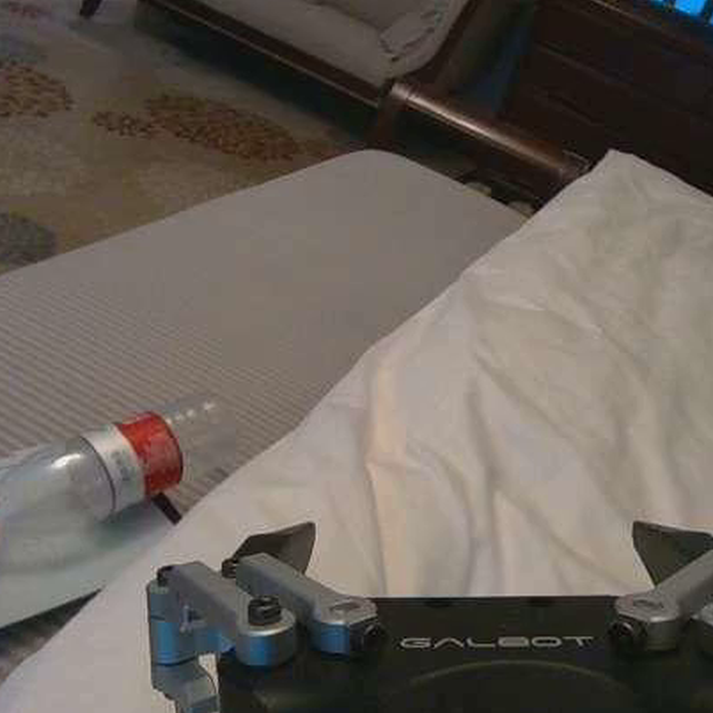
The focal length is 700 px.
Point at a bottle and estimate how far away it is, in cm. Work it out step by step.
Pixel: (82, 481)
Endpoints: (71, 438), (109, 518)
Size in pixels = sqrt((109 - 71)^2 + (518 - 438)^2) = 89 px
Physical size: about 6.3 cm
Distance = focal length * physical size / size in pixels = 700 * 6.3 / 89 = 49.6 cm
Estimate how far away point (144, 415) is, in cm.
53.3
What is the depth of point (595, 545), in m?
0.438
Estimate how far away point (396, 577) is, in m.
0.358
